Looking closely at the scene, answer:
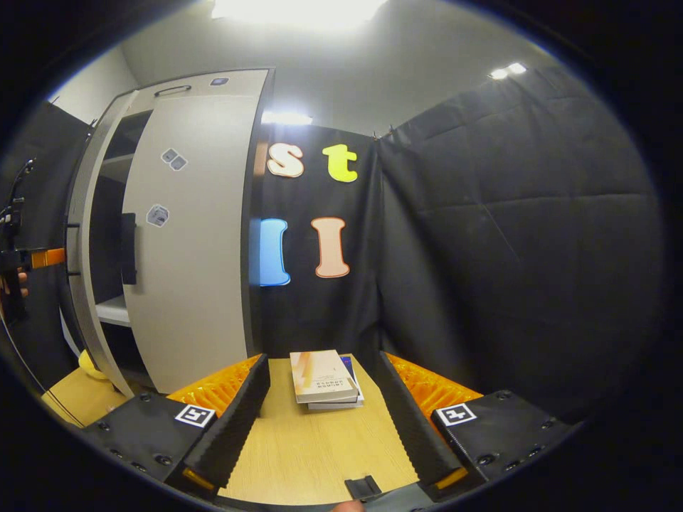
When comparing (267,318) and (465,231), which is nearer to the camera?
(465,231)

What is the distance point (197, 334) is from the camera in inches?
13.58

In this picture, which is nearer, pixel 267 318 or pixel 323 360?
pixel 323 360

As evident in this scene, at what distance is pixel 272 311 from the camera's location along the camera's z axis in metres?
0.876

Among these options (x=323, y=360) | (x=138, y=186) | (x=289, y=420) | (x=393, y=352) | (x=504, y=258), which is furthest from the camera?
(x=393, y=352)

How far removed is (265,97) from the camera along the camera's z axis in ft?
1.244

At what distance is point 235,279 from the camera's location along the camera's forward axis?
37.2 centimetres

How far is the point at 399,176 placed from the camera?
3.307 ft

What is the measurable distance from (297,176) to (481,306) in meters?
0.954

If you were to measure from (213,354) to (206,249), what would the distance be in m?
0.242

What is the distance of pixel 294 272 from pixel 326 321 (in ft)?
0.975

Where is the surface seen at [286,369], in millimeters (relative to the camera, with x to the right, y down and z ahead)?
(-202, 491, 744)

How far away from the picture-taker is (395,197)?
1036 millimetres

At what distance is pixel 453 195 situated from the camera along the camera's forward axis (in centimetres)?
73.8

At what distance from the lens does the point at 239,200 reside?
1.187ft

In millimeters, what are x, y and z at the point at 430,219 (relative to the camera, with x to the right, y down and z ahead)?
(358, -166, 845)

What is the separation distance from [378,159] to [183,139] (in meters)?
1.060
